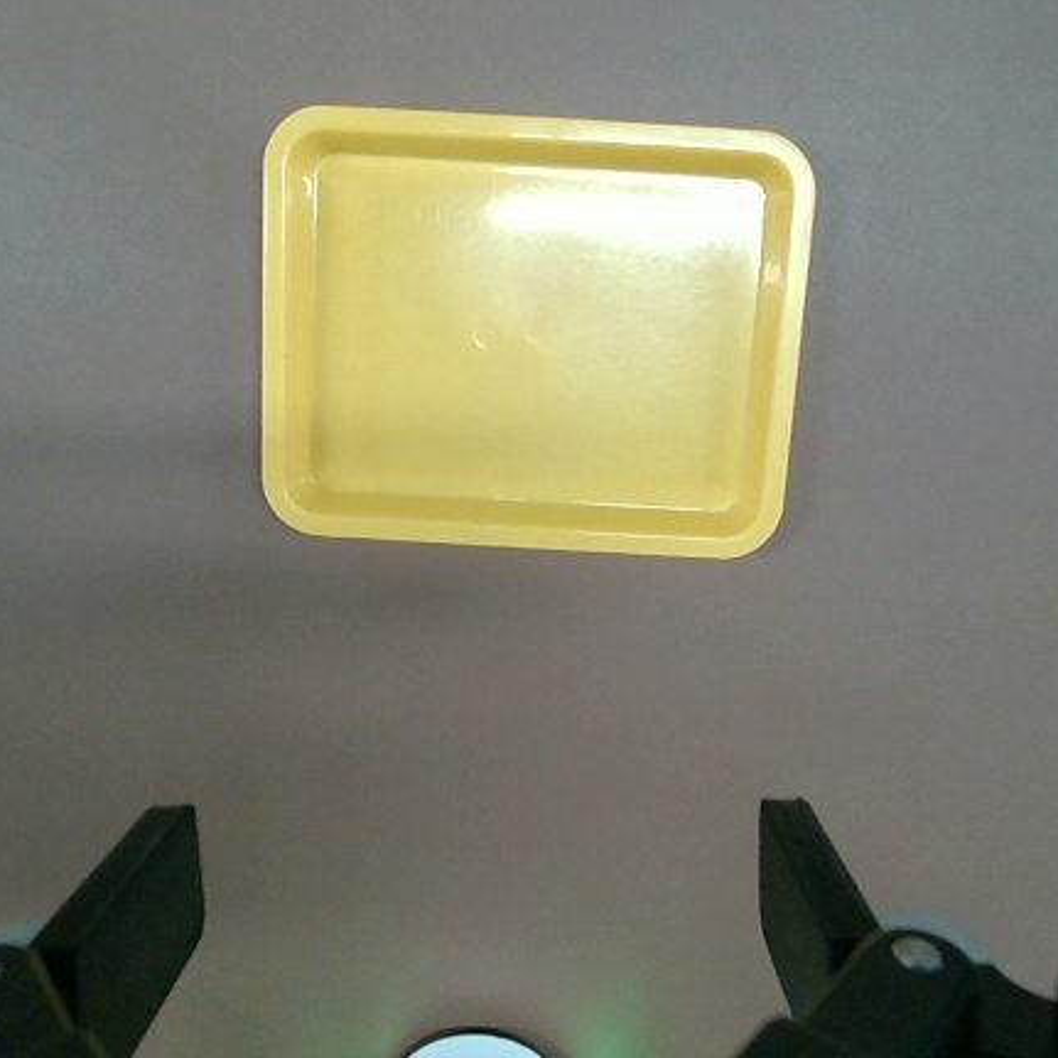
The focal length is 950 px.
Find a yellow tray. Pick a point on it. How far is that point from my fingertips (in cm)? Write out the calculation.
Where the fingertips would meet: pixel (480, 818), depth ≈ 16.4 cm
Yellow tray: pixel (533, 315), depth ≈ 60.9 cm
Ahead = object depth - fingertip depth = 60.9 - 16.4 = 44.5 cm
Right of the fingertips ≈ 0.5 cm
Down from the fingertips ≈ -16.0 cm
Total distance = √(ahead² + right² + down²) = √(44.5² + 0.5² + (-16.0)²) = 47.3 cm
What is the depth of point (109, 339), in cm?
61.8
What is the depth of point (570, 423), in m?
0.622
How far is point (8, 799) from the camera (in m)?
0.679
